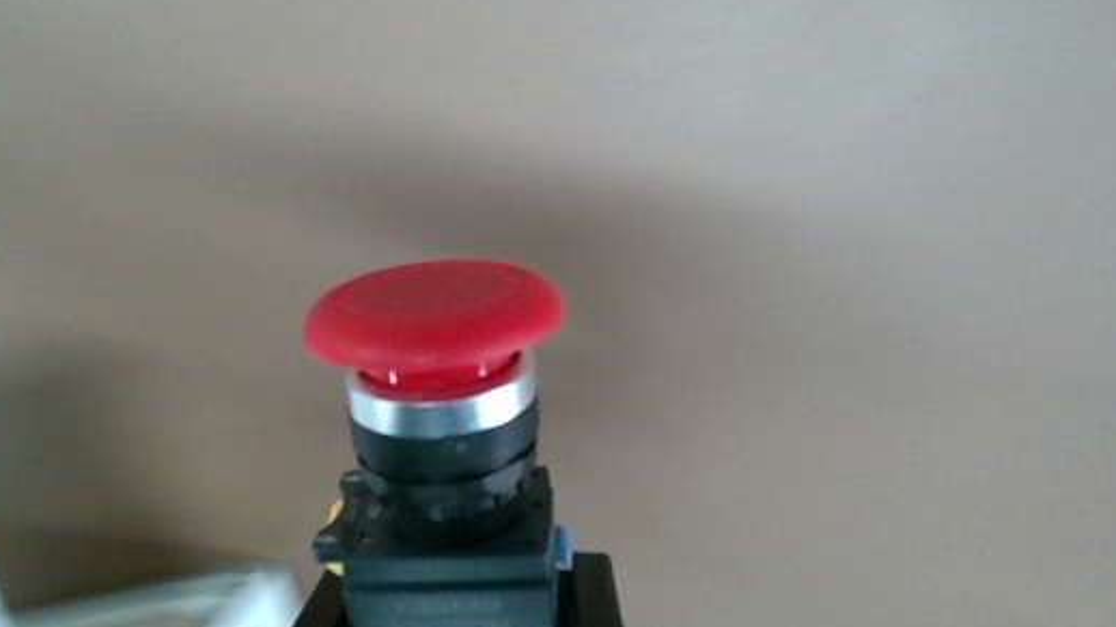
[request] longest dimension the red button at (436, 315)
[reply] Around 4.0 centimetres.
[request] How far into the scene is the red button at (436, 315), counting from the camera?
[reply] Around 12.9 centimetres.
